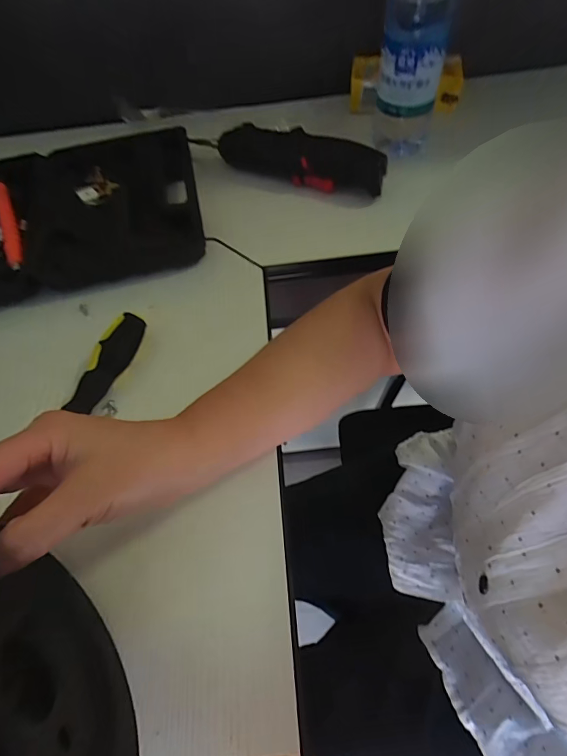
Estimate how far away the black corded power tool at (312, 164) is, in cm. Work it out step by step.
Edges: (220, 136), (383, 179)
Real size across the line of sight ≈ 18.4 cm
Size in pixels = √((383 - 220)² + (179 - 136)²) = 169 px
Focal length ≈ 410 px
Depth = focal length × real size / size in pixels = 410 × 18.4 / 169 = 44.6 cm
